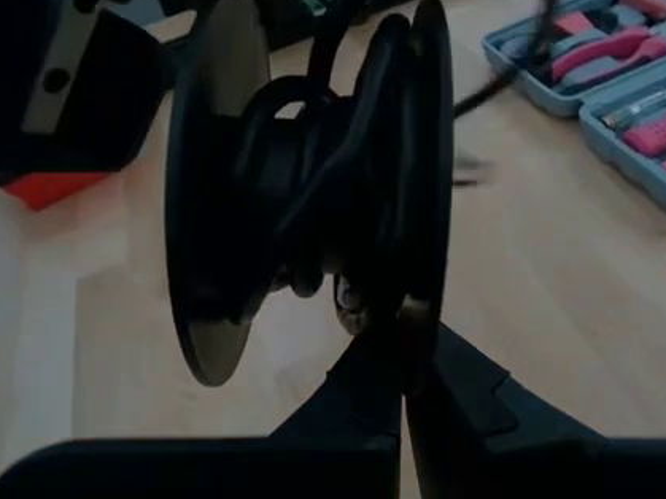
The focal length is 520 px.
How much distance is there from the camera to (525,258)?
32.7 cm

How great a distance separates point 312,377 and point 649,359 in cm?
18.7

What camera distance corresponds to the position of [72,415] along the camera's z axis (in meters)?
0.332

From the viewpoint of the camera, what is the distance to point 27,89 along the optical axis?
0.119m

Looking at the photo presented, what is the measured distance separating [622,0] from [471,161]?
0.230 meters

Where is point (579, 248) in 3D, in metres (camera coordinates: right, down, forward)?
(0.157, -0.001, 0.322)

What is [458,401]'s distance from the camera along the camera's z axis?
6.7 cm

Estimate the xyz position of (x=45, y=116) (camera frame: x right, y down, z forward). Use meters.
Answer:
(-0.069, -0.032, 0.125)

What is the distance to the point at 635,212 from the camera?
329 millimetres

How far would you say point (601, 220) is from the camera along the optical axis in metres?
0.331

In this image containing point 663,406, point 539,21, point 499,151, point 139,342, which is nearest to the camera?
point 663,406

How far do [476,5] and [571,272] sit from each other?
1.153ft

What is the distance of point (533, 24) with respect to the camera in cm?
45.5

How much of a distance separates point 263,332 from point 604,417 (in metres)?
0.203

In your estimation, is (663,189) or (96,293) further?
(96,293)

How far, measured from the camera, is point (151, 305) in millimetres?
375

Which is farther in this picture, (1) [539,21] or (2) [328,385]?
(1) [539,21]
